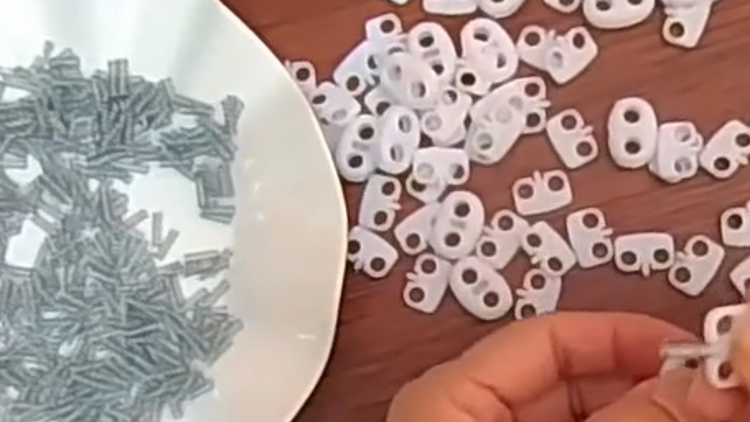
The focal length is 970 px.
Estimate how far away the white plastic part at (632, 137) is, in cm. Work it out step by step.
Edge pixels: (632, 97), (632, 169)
Real size ≈ 2.3 cm
Size in the image = 169 − 97 = 72 px
Distance from the camera = focal length × real size / size in the image = 970 × 2.3 / 72 = 31.0 cm
